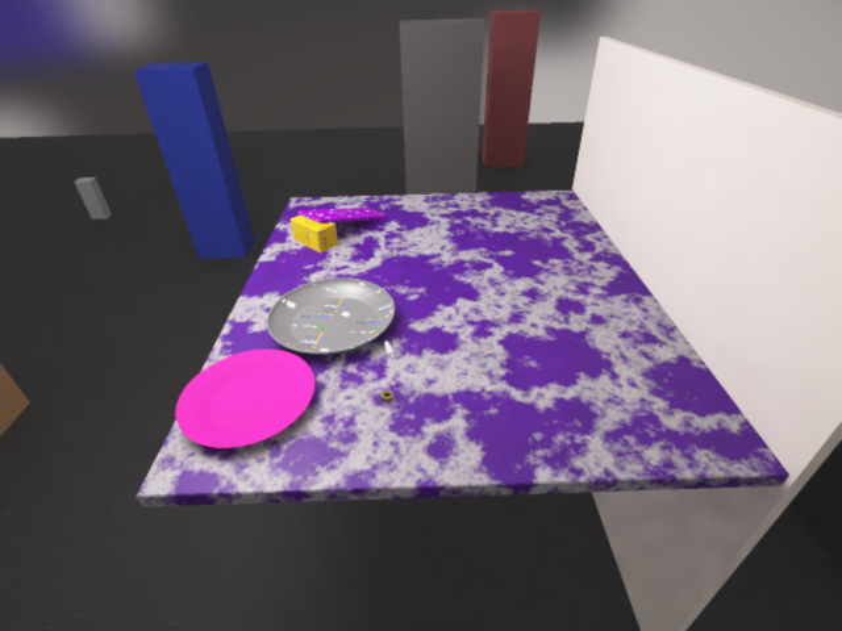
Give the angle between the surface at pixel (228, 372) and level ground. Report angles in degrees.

22

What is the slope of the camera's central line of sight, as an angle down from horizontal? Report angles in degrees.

37

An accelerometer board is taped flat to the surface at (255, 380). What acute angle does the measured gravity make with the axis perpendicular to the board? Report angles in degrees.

1

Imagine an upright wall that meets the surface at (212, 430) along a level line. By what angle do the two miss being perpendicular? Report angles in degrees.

20

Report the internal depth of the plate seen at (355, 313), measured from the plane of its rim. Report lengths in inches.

1.0

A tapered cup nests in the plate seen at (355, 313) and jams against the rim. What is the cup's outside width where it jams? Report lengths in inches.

10.3

